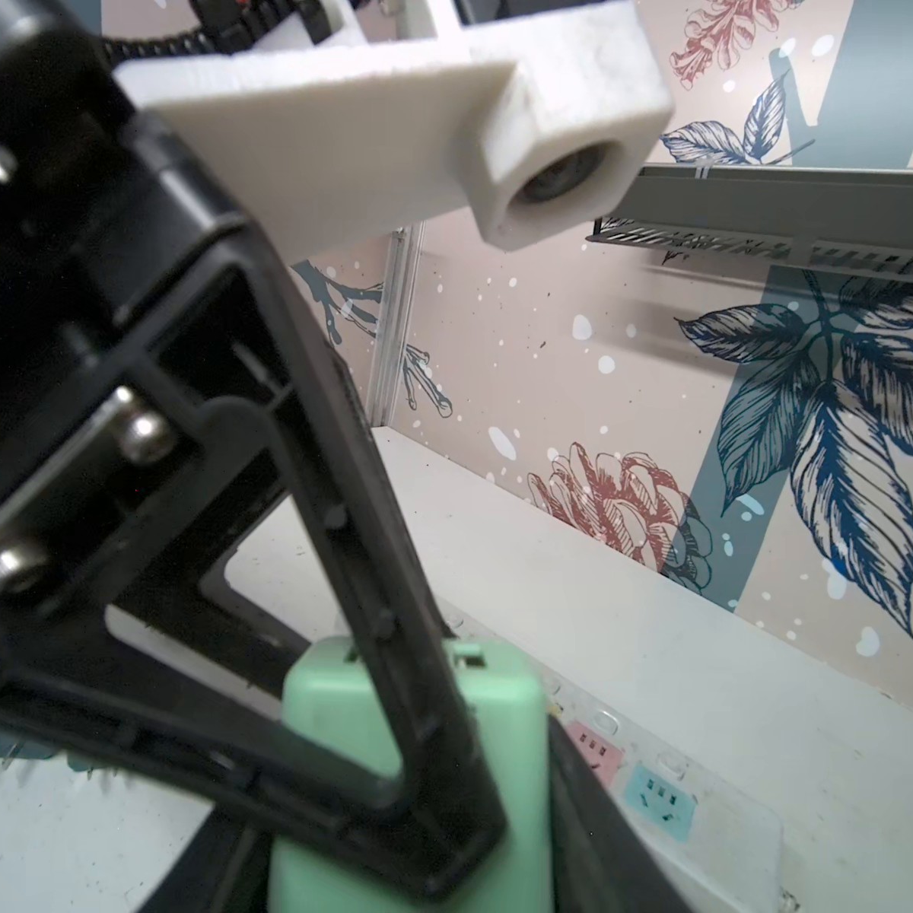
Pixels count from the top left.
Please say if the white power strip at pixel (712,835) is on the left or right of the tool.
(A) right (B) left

A

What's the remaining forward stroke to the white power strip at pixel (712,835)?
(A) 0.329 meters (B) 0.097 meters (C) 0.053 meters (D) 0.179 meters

B

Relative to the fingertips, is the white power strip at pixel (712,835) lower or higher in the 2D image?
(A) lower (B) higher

A

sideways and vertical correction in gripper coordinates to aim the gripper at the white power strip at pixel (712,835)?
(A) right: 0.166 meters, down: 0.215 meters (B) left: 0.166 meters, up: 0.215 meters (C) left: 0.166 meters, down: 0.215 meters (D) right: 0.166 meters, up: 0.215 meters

A

